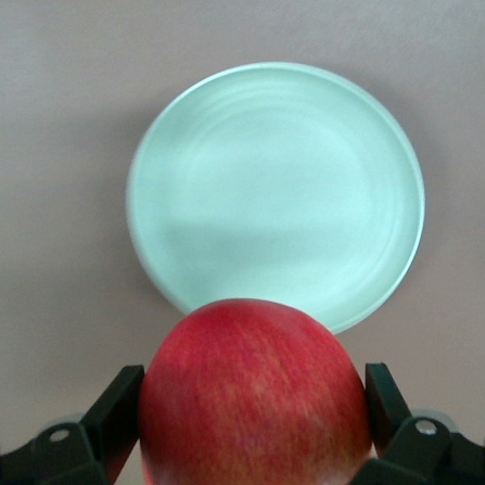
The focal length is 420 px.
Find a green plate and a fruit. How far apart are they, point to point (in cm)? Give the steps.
Green plate: at (275, 187), depth ≈ 32.8 cm
Fruit: at (253, 395), depth ≈ 11.1 cm
Offset across the image ≈ 7.5 cm
Depth offset = 32.8 - 11.1 = 21.7 cm
Distance = √(offset across the image² + depth offset²) = √(7.5² + 21.7²) = 23.0 cm
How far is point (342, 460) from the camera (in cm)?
11.3
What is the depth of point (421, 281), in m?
0.356
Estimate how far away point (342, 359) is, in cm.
13.2
